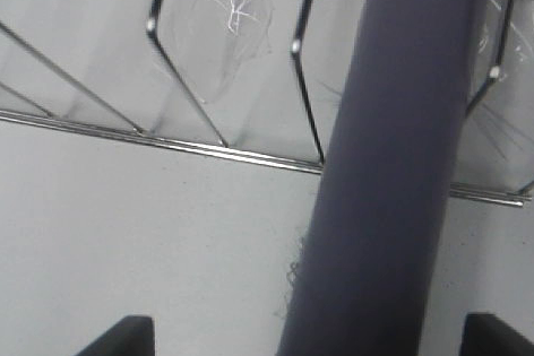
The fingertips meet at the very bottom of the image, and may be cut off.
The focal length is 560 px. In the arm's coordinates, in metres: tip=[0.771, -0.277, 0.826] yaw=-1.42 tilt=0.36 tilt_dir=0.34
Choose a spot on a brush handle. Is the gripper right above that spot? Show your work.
Brush handle: pixel (385, 240)
Where the gripper would land: (306, 354)
Gap right in the image ≈ 0.016 m
Gap up in the image ≈ 0.025 m
Image right, in the arm's axes = (cos(yaw), sin(yaw)) = (cos(-1.42), sin(-1.42)) = (0.150, -0.989)
Image up, in the arm's axes = (-sin(yaw), cos(yaw)) = (0.989, 0.150)
Move = gap right × image right + gap up × image up = 0.016 × (0.150, -0.989) + 0.025 × (0.989, 0.150) = (0.027, -0.012) m
Goal = tip + move = (0.771, -0.277) + (0.027, -0.012) = (0.798, -0.289) m
Distance to move = √(0.027² + (-0.012)²) = 0.030 m
Lined up (within 0.02 m)? 0.030 ≥ 0.02, so no
